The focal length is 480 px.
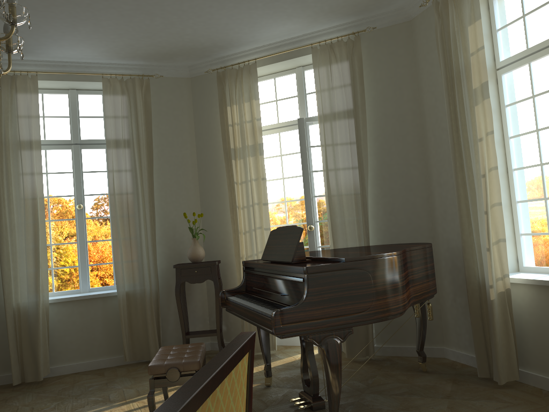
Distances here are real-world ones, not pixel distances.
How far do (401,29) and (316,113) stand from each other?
4.40 feet

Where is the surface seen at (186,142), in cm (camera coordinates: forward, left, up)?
(609, 112, 81)

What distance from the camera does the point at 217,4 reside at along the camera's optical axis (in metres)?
4.52

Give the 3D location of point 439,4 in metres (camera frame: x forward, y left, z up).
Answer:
(4.30, -1.50, 1.83)

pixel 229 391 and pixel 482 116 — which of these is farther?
pixel 482 116

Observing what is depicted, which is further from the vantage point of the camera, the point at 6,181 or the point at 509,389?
the point at 6,181

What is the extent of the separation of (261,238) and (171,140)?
1739 millimetres

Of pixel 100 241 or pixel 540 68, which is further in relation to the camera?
pixel 100 241

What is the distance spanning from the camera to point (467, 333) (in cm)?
448

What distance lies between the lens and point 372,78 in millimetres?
5154

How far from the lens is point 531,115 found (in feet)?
13.3

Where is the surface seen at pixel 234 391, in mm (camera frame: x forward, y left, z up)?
(1267, 106, -495)

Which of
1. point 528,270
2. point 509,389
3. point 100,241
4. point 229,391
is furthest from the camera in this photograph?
point 100,241

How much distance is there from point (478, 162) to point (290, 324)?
2.17 m

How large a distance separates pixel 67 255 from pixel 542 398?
202 inches

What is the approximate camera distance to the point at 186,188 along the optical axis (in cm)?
604

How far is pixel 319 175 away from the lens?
5.49 metres

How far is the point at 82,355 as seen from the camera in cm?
547

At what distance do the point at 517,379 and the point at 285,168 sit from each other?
3359 mm

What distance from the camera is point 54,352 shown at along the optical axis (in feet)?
17.6

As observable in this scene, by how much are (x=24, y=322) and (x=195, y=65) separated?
3.59 m

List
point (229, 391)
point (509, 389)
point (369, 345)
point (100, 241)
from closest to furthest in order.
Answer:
point (229, 391)
point (509, 389)
point (369, 345)
point (100, 241)

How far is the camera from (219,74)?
19.0ft
